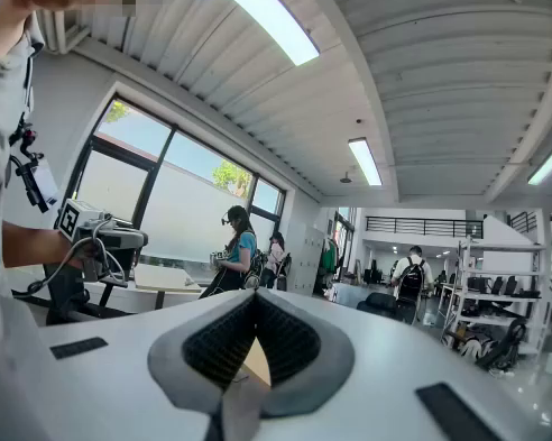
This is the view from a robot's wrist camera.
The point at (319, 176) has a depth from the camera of 3.54 metres.
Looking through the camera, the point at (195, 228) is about 2.46 metres away.
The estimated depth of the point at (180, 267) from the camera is 2.33 metres.
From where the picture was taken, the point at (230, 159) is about 2.73 metres away.
